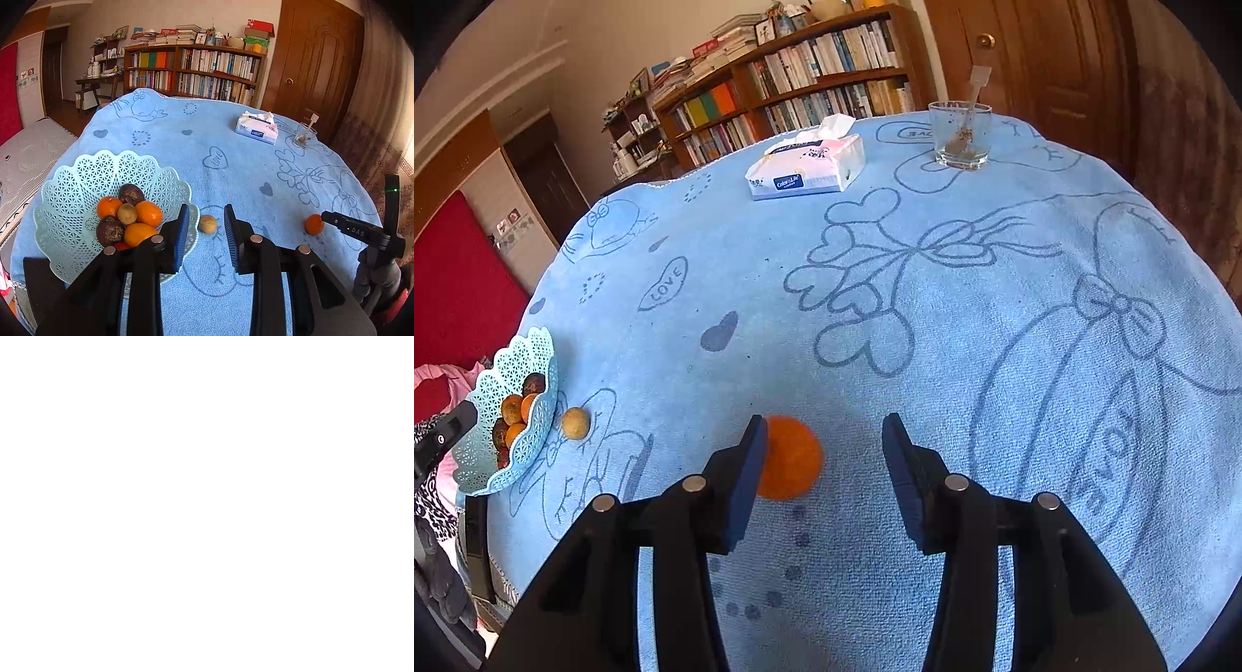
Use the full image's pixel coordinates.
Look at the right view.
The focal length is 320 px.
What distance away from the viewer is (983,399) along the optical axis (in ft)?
0.47

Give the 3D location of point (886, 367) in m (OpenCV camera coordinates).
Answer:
(0.033, 0.014, 0.172)

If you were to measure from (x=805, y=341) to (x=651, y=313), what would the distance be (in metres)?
0.18

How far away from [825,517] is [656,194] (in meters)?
0.62

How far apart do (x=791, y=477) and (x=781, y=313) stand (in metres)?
0.13

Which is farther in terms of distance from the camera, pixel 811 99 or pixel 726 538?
pixel 811 99

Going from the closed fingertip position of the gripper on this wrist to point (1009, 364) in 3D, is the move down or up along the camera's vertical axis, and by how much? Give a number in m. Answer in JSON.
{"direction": "up", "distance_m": 0.024}

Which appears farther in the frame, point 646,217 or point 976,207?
point 646,217

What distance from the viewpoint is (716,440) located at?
0.17m

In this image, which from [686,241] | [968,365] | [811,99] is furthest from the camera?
[811,99]

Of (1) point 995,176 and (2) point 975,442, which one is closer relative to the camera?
(2) point 975,442

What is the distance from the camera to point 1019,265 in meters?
0.19

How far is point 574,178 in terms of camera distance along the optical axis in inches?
140.54

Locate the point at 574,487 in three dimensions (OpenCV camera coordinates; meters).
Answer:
(-0.191, 0.111, 0.168)

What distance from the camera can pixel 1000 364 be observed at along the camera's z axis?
0.493 ft

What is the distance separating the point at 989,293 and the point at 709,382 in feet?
0.62

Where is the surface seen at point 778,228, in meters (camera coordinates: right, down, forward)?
(-0.047, -0.113, 0.306)

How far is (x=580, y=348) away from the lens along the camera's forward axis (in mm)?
289

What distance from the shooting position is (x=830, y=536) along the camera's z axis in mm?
121

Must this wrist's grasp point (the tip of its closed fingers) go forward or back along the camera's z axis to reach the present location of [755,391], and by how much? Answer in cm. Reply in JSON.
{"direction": "forward", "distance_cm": 5.8}

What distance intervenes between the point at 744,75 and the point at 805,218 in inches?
56.08

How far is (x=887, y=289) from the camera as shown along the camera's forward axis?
21.1 centimetres

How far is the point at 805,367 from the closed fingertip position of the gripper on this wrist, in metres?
0.06

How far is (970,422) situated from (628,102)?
2885 millimetres

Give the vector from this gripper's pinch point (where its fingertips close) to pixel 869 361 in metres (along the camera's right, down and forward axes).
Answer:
(0.024, -0.025, 0.049)

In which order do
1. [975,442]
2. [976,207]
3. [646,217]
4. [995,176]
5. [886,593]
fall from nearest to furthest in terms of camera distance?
1. [886,593]
2. [975,442]
3. [976,207]
4. [995,176]
5. [646,217]

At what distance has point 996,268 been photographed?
195mm
